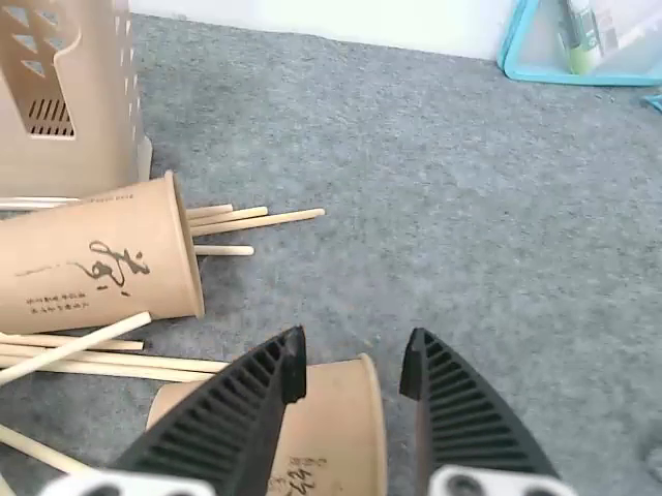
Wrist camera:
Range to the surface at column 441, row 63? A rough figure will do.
Estimated at 42 centimeters.
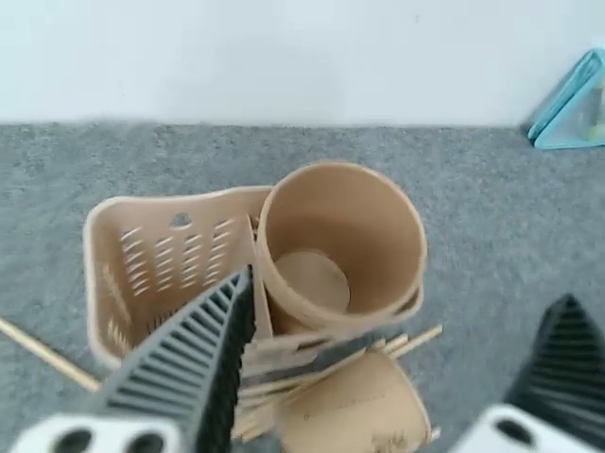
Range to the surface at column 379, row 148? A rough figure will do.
Estimated at 42 centimeters.
